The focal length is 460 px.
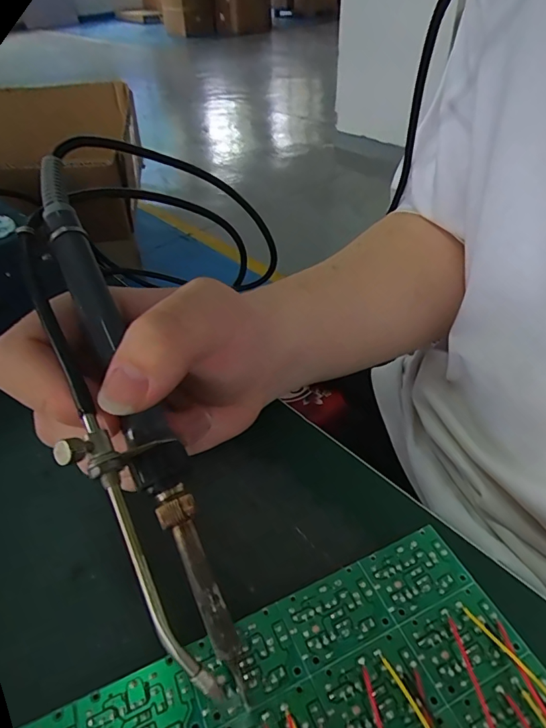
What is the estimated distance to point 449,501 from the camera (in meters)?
0.282

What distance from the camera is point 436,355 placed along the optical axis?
367mm

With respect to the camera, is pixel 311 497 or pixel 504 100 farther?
pixel 504 100

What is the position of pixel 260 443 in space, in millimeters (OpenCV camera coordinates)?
(-6, 41, 240)

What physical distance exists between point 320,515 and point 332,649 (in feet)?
0.199

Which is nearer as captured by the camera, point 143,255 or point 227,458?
point 227,458

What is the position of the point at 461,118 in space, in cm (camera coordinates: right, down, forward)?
(11.8, -15.5, 29.1)

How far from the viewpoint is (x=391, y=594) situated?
0.171m

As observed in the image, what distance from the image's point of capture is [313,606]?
0.168m

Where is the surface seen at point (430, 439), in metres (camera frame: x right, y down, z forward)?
(0.111, 0.053, 0.325)

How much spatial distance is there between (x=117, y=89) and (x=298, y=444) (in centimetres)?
49.5

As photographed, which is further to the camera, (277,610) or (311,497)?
(311,497)

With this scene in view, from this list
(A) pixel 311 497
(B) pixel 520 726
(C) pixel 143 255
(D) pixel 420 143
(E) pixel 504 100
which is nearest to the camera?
(B) pixel 520 726

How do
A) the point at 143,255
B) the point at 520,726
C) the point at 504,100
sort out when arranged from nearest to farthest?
the point at 520,726, the point at 504,100, the point at 143,255

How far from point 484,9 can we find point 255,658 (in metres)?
0.333

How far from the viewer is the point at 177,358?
6.03 inches

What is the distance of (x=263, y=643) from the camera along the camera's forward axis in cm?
15.9

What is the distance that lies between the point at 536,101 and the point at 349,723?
276 mm

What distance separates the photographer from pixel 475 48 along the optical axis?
269 millimetres

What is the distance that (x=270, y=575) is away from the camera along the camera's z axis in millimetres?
191

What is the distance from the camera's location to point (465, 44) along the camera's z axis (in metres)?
0.281

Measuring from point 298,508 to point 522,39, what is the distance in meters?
0.254

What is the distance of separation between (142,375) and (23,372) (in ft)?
0.138
